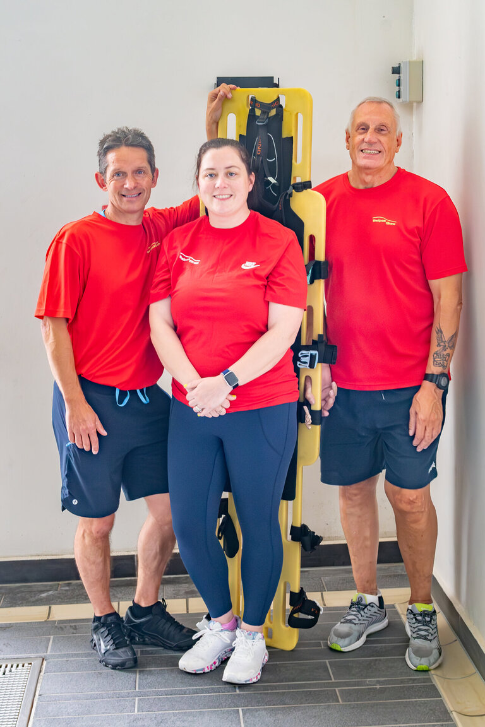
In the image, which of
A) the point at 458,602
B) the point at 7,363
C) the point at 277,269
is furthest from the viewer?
the point at 7,363

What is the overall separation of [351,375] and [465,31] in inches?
47.4

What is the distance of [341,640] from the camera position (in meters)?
2.29

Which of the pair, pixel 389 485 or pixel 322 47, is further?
pixel 322 47

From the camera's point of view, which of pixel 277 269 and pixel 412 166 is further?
pixel 412 166

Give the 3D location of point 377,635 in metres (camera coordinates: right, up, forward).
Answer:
(0.48, -0.97, 2.38)

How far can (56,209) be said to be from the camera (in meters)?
2.76

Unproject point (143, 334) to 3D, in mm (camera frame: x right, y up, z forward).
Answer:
(-321, 93, 2145)

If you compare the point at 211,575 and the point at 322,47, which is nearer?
the point at 211,575

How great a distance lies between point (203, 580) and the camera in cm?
211

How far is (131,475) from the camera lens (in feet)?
7.38

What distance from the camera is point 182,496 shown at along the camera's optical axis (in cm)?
205

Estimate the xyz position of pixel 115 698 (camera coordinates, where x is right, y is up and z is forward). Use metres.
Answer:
(-0.39, -1.04, 2.07)

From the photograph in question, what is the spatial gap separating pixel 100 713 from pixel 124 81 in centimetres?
231

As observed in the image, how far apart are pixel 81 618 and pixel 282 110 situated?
6.62 feet

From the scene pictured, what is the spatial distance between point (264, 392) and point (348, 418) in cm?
42

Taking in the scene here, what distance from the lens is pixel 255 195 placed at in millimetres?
2195

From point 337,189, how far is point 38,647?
1.92 m

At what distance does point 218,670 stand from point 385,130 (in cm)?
186

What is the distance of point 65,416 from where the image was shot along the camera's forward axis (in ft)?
6.97

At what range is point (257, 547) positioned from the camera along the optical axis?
207 cm

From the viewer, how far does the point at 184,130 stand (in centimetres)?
275

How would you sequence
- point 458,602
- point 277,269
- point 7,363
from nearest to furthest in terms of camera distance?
point 277,269 → point 458,602 → point 7,363
